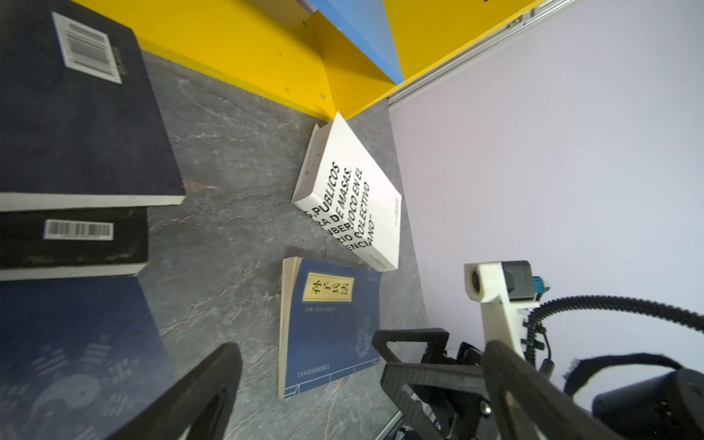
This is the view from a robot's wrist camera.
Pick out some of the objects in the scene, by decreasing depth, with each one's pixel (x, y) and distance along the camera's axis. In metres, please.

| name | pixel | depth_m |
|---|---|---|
| white book | [340, 185] | 0.354 |
| yellow shelf | [274, 50] | 0.352 |
| blue book | [329, 320] | 0.308 |

